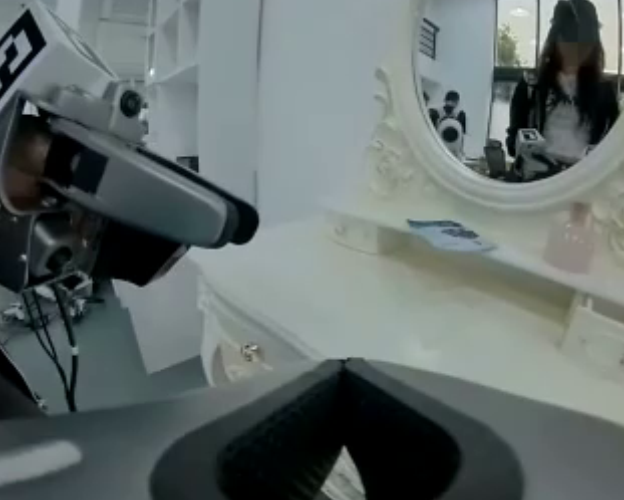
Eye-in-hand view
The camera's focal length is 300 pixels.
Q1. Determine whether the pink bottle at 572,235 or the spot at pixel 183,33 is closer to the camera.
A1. The pink bottle at 572,235 is closer.

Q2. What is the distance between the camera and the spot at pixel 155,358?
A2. It's 130.6 centimeters away.

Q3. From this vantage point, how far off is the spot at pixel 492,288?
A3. Approximately 51.1 centimeters.

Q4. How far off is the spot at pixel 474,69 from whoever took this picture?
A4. That's 49.5 centimeters.

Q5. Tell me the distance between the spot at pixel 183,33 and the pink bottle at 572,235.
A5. It's about 152.2 centimeters.

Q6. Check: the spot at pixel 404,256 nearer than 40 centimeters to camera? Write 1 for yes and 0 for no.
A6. 0

